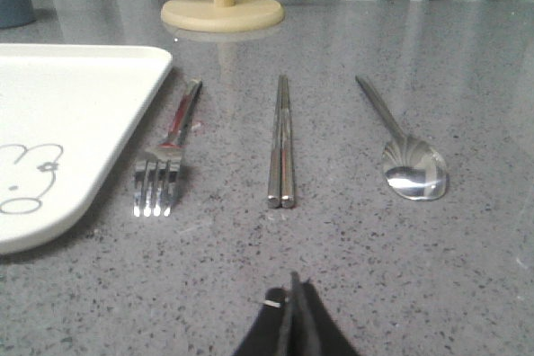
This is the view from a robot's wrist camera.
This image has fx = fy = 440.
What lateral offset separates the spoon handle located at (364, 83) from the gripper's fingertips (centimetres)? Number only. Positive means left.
-6.0
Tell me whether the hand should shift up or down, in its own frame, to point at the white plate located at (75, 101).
up
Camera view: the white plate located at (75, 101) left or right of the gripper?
left
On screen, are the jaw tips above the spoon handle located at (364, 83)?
no
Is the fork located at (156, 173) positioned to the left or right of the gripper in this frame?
left
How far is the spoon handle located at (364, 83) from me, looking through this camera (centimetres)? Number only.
36.5
